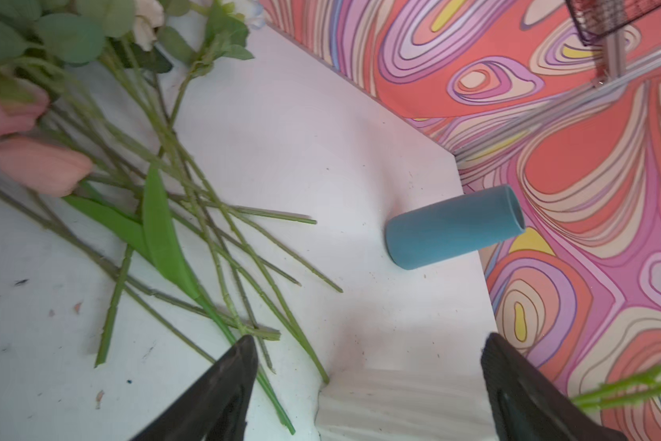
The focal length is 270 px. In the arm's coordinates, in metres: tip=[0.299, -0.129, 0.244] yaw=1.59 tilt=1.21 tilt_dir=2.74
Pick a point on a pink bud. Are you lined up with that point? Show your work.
Pink bud: at (61, 169)
Spot straight below the gripper: (177, 364)
Offset right in the image ≈ -0.119 m
Offset up in the image ≈ 0.107 m
Image right, in the arm's axes = (cos(yaw), sin(yaw)) = (cos(1.59), sin(1.59)) = (-0.019, 1.000)
Image up, in the arm's axes = (-sin(yaw), cos(yaw)) = (-1.000, -0.019)
Move = offset right * image right + offset up * image up = -0.119 * (-0.019, 1.000) + 0.107 * (-1.000, -0.019) = (-0.105, -0.121) m
New position = tip + move = (0.299, -0.129) + (-0.105, -0.121) = (0.194, -0.250) m
Length of the move = sqrt((-0.105)^2 + (-0.121)^2) = 0.160 m
Lined up (within 0.02 m)? 0.160 >= 0.02, so no
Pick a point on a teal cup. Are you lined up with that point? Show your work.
Teal cup: at (453, 227)
Spot straight below the gripper: (177, 364)
Offset right in the image ≈ 0.278 m
Offset up in the image ≈ 0.173 m
Image right, in the arm's axes = (cos(yaw), sin(yaw)) = (cos(1.59), sin(1.59)) = (-0.019, 1.000)
Image up, in the arm's axes = (-sin(yaw), cos(yaw)) = (-1.000, -0.019)
Move = offset right * image right + offset up * image up = 0.278 * (-0.019, 1.000) + 0.173 * (-1.000, -0.019) = (-0.178, 0.275) m
New position = tip + move = (0.299, -0.129) + (-0.178, 0.275) = (0.121, 0.146) m
Length of the move = sqrt((-0.178)^2 + 0.275^2) = 0.328 m
Lined up (within 0.02 m)? 0.328 >= 0.02, so no
